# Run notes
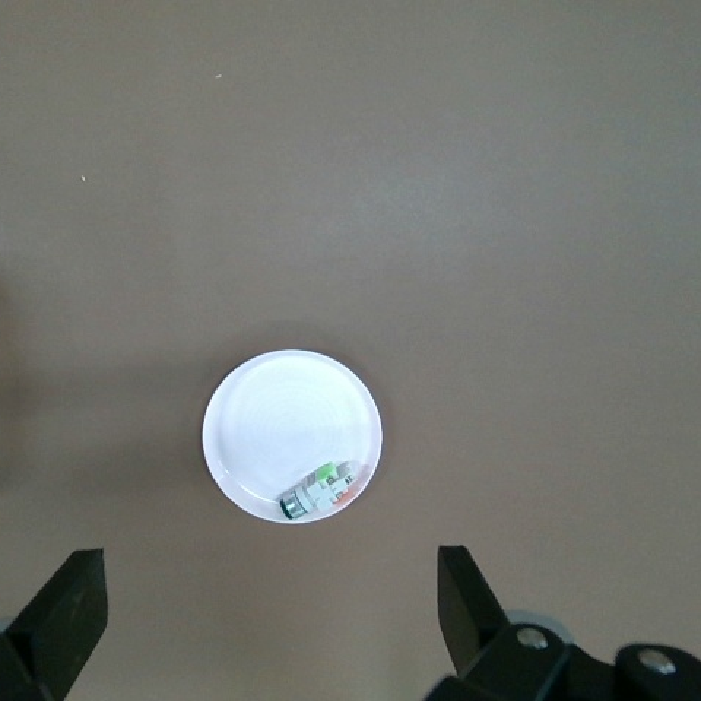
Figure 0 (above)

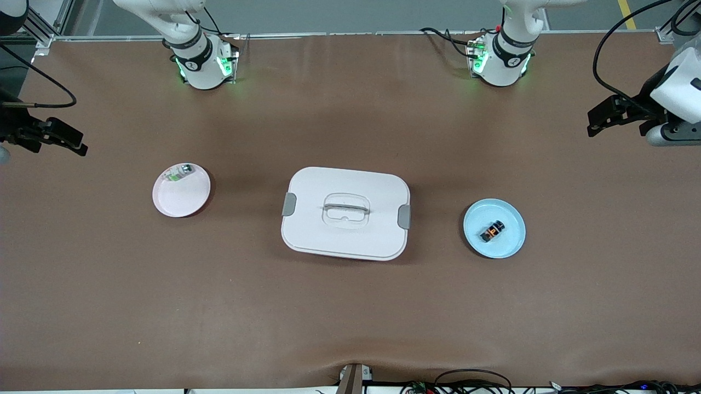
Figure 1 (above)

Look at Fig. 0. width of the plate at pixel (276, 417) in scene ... 18.5 centimeters.
